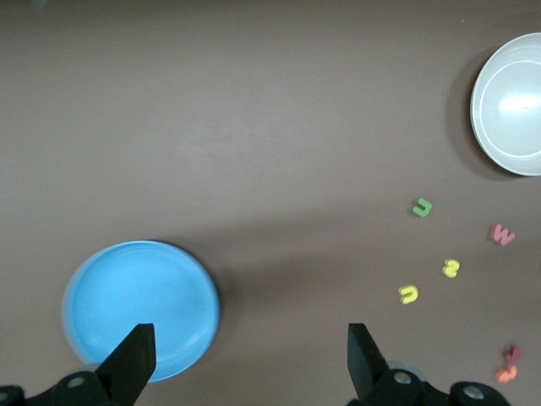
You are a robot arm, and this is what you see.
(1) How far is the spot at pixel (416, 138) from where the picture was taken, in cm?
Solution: The camera is 47.4 cm from the spot at pixel (416, 138).
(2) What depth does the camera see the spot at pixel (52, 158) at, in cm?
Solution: The depth is 43.7 cm.
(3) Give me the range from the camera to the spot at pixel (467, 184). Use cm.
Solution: Roughly 48.6 cm from the viewpoint.
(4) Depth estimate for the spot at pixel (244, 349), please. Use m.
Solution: About 0.481 m.
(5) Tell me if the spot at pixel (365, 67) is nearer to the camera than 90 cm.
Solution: Yes
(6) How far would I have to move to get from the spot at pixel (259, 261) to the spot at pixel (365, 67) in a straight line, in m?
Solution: I'd say 0.314 m.
